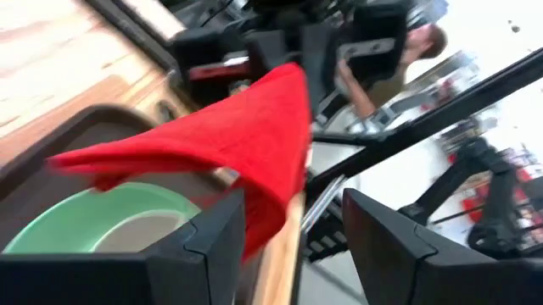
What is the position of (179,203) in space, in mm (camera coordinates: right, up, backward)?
(-136, -71, -397)

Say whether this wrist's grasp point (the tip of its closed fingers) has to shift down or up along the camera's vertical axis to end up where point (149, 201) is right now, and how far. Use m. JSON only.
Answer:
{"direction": "down", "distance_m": 0.045}

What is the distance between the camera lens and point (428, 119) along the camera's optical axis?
1.689ft

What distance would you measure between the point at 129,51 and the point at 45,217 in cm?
36.4

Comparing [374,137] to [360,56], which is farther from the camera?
[374,137]

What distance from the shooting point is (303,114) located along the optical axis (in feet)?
0.575

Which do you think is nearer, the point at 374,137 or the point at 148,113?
the point at 148,113

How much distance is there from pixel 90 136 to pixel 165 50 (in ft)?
0.887

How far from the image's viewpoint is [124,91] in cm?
47.3

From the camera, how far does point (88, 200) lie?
12.72 inches

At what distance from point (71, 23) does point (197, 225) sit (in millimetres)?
566

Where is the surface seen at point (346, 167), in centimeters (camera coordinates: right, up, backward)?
(17.0, -2.9, -63.7)

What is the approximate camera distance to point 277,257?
20.97 inches

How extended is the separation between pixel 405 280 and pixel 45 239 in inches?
13.91

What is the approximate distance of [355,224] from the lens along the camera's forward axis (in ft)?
0.297

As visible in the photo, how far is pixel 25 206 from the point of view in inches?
11.90

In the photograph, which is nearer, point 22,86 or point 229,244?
point 229,244

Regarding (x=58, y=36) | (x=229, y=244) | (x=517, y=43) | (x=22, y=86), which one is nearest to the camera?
(x=229, y=244)

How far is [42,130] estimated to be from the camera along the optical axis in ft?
1.164

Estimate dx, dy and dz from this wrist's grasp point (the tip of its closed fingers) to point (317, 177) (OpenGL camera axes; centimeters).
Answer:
(10.0, -3.8, -57.5)

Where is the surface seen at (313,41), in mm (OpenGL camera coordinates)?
(31, 88, -214)

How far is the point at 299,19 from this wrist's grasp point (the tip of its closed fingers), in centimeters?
17.5

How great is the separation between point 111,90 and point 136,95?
40 mm

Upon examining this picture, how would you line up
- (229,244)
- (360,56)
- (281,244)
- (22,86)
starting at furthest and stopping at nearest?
(281,244) > (22,86) > (360,56) > (229,244)

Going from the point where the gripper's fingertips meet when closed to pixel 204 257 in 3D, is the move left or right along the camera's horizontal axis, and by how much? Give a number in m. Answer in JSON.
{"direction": "left", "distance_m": 0.025}

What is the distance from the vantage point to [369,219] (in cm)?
8.1

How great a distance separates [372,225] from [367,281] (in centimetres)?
1.9
